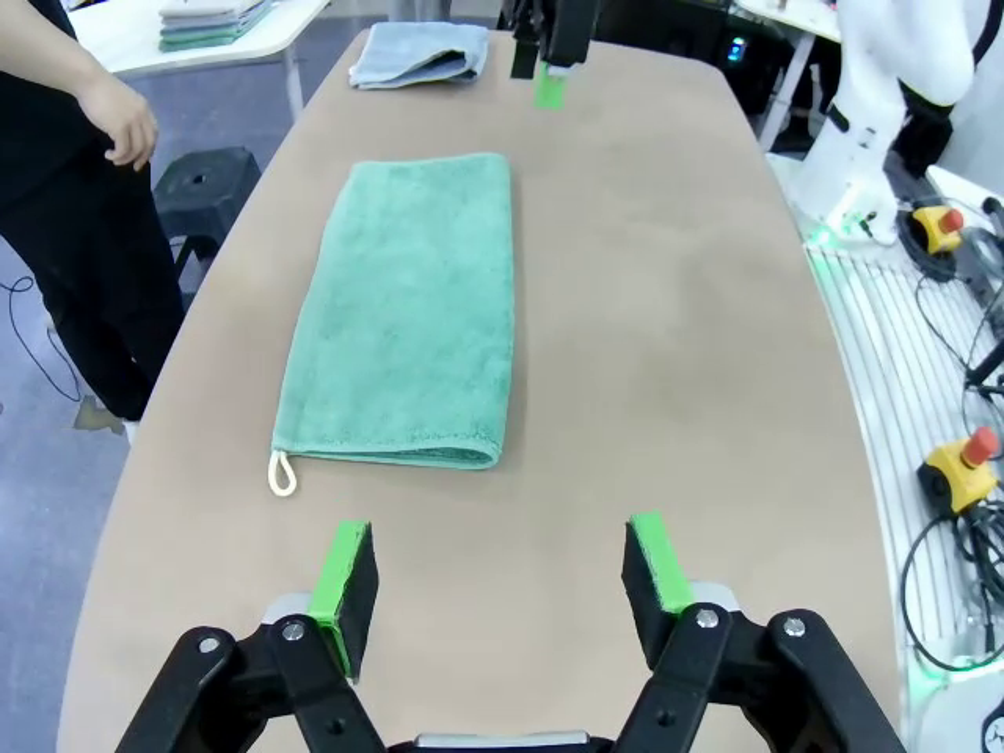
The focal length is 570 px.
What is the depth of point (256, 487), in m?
0.37
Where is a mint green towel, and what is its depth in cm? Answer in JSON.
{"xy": [399, 369], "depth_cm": 42.4}
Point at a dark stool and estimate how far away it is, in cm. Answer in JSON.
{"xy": [204, 189], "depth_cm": 124.6}
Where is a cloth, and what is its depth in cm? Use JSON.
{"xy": [405, 54], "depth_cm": 69.9}
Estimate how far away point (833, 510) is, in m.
0.39
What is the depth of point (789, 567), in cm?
36.3
